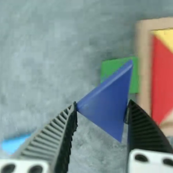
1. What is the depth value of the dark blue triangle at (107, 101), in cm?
It's 11.2 cm away.
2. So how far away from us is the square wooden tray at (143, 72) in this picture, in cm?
The camera is 15.6 cm from the square wooden tray at (143, 72).
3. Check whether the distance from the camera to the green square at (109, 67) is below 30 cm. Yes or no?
Yes
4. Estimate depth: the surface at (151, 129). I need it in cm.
9.2 cm from the camera.
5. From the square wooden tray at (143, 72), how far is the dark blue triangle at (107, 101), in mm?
64 mm or so.
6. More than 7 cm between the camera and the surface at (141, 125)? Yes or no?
Yes
